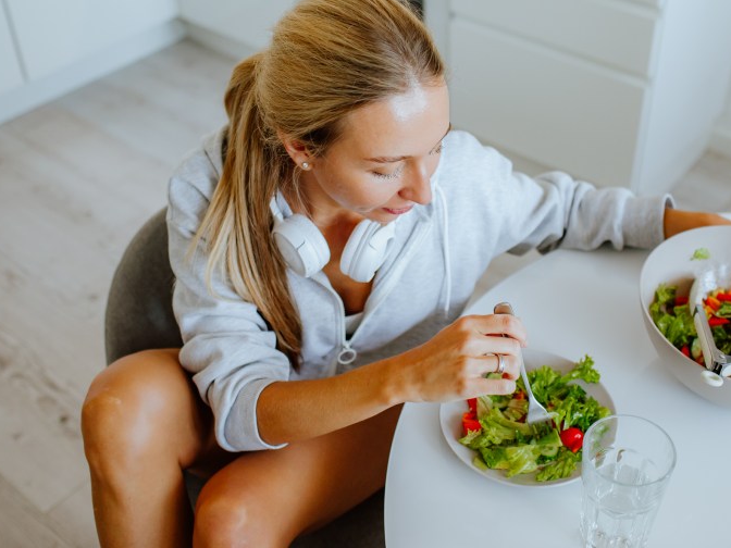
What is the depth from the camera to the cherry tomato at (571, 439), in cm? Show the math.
Edge pixels: (573, 426), (573, 452)
Physical size across the view ≈ 2.8 cm
Size in the image = 452 - 426 = 26 px
Focal length ≈ 920 px
Depth = focal length × physical size / size in the image = 920 × 2.8 / 26 = 99.1 cm
